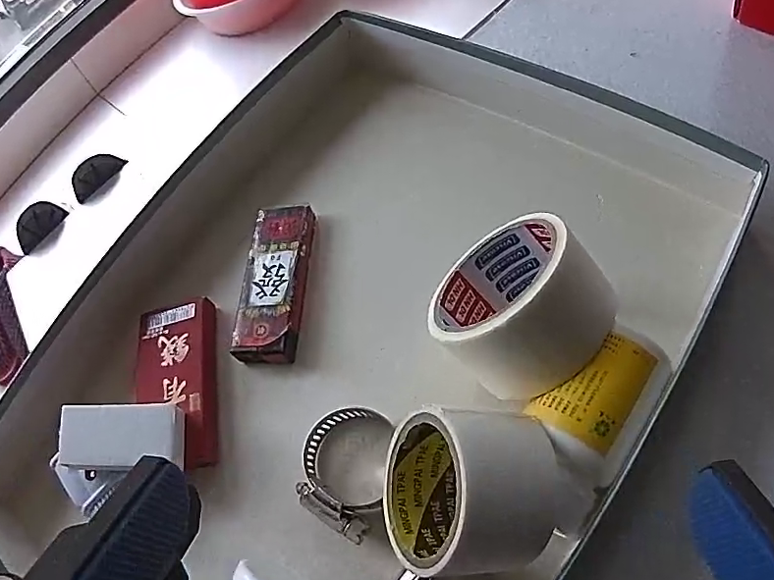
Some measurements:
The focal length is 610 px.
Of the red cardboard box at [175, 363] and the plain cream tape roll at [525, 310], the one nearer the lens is the plain cream tape roll.
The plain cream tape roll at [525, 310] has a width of 47 mm.
